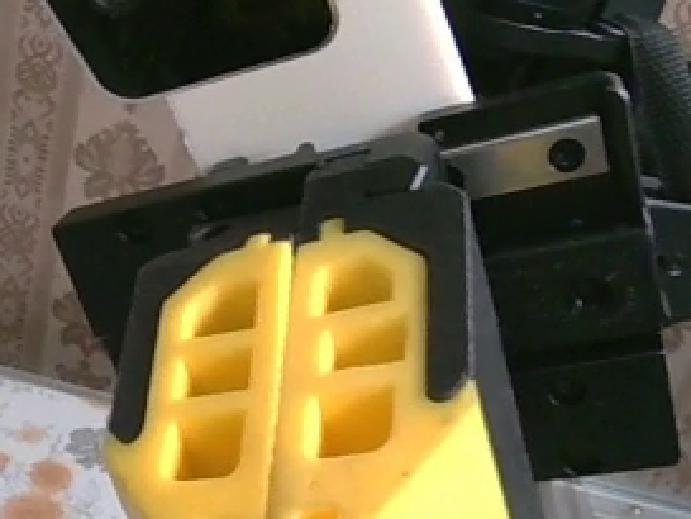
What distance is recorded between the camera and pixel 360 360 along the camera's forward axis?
0.131 metres

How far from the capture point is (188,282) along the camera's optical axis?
0.147 metres

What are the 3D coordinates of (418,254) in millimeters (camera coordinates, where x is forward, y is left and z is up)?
(136, -10, 1)

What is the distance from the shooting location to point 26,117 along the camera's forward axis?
71.5cm

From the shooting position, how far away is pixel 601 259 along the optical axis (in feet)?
0.552

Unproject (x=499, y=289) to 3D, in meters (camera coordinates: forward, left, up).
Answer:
(0.172, -0.026, -0.005)

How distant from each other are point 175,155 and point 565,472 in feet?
1.897

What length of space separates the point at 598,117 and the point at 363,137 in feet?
0.134

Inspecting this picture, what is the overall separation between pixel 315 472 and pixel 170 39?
76mm

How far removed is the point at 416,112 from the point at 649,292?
5.0cm

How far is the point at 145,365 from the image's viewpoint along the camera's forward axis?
0.137m

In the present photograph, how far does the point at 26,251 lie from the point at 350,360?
2.234 feet

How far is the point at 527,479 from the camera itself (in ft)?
0.465

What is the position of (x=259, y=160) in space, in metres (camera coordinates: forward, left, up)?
(0.183, 0.016, 0.018)

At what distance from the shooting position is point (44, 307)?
2.574 ft

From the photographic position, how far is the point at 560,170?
0.169m

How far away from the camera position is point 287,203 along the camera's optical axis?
0.165 m

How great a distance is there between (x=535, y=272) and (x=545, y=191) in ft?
0.045
